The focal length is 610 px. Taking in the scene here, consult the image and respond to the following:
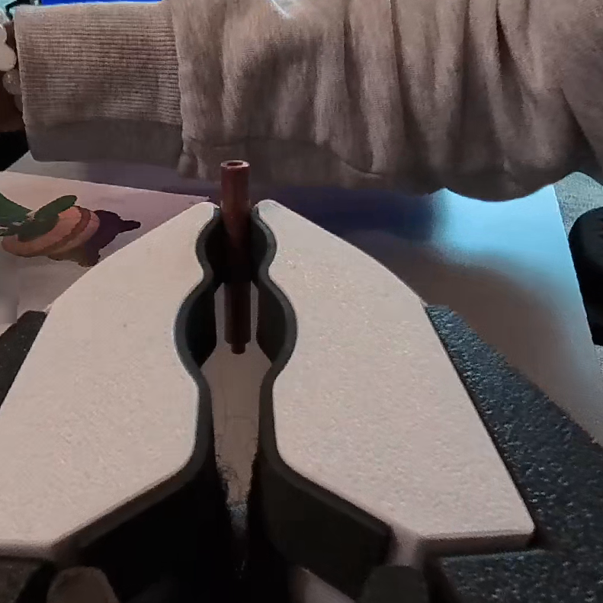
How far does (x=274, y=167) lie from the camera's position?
1.005 ft

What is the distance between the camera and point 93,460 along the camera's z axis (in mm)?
72

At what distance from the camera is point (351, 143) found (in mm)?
294

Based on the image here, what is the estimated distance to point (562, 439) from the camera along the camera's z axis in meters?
0.08

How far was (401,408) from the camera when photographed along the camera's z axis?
0.268ft

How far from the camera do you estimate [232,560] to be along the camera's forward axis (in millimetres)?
188

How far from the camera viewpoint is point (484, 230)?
0.35m

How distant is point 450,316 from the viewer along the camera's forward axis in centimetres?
9.7

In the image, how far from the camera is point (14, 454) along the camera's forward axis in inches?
2.82
